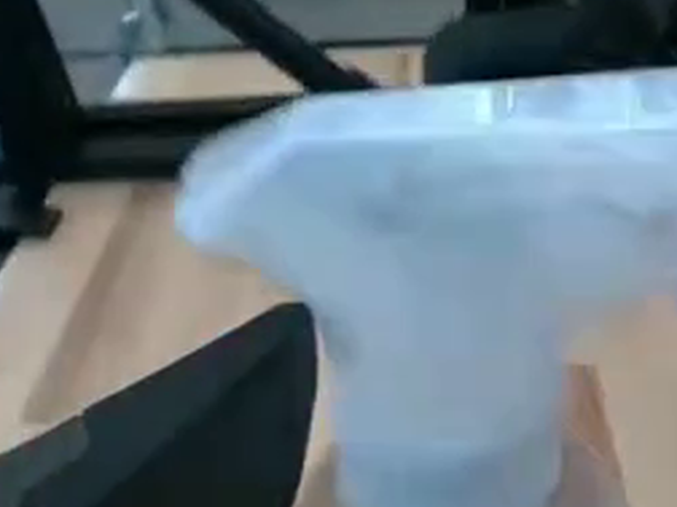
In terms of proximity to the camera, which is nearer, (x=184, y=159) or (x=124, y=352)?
(x=124, y=352)

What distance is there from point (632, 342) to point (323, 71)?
24.6 centimetres

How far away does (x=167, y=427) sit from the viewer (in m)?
0.074

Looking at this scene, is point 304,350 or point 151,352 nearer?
point 304,350

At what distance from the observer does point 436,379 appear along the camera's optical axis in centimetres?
11.0

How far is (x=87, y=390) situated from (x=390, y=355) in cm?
35.8

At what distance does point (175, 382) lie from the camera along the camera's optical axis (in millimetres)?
84

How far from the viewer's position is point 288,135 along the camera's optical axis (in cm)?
9.4

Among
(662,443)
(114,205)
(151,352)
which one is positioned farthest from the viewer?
(114,205)

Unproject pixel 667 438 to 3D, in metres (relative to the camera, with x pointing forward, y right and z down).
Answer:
(0.366, 0.143, 0.081)

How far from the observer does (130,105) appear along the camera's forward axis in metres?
0.640

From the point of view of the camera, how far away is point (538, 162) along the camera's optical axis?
0.284 ft

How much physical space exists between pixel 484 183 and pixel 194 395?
0.113ft

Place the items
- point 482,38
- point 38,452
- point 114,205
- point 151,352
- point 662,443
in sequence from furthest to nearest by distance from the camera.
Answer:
1. point 114,205
2. point 151,352
3. point 662,443
4. point 482,38
5. point 38,452

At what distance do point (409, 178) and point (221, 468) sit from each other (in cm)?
3.3

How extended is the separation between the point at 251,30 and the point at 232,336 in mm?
449

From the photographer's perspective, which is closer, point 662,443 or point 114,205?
point 662,443

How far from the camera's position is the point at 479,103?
8.9 centimetres

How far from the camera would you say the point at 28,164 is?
1.951ft

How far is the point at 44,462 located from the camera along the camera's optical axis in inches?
2.74

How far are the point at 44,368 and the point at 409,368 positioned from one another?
1.249 feet

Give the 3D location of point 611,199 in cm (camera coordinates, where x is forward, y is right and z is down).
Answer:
(8.8, 2.8, -0.6)

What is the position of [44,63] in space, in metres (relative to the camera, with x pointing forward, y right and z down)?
(0.588, -0.180, -0.121)
